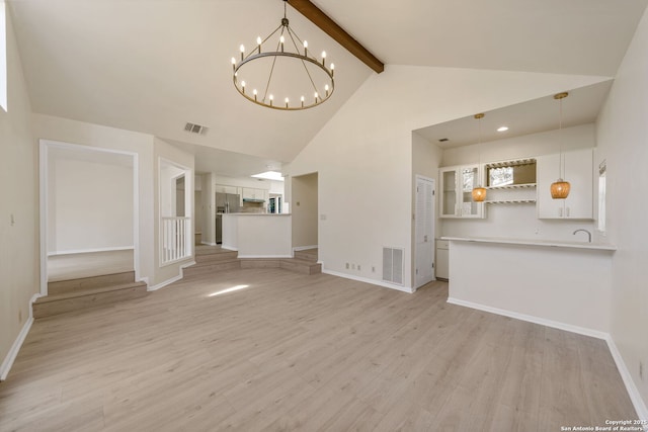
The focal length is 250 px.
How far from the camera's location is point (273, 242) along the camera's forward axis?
6.72m

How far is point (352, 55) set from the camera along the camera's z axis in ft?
13.6

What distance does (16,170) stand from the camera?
2.71m

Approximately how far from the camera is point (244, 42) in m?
3.50

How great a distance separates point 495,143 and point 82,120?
7115 mm

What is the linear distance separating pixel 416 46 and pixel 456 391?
3907mm

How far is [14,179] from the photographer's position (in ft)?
8.64

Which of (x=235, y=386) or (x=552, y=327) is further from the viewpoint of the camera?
(x=552, y=327)

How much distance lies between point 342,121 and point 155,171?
3788mm

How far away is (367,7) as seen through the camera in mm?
2836

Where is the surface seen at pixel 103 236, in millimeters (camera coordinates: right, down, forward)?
(-6054, 557, 6922)

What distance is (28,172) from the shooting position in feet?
10.6

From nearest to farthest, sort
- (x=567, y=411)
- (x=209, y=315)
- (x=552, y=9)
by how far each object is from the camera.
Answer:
1. (x=567, y=411)
2. (x=552, y=9)
3. (x=209, y=315)

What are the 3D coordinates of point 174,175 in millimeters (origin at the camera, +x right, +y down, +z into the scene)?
(-4259, -1155, 7180)

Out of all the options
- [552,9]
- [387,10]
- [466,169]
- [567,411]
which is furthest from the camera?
[466,169]

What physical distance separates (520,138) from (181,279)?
7.16 metres

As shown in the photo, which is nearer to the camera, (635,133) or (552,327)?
(635,133)

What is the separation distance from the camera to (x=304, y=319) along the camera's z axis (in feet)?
10.9

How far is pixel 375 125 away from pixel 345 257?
2.79 m

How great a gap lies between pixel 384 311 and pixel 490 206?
10.6ft

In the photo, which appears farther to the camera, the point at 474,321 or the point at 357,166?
the point at 357,166

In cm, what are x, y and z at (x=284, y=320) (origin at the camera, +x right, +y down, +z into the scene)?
(-52, 136, 328)

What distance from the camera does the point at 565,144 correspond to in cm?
421
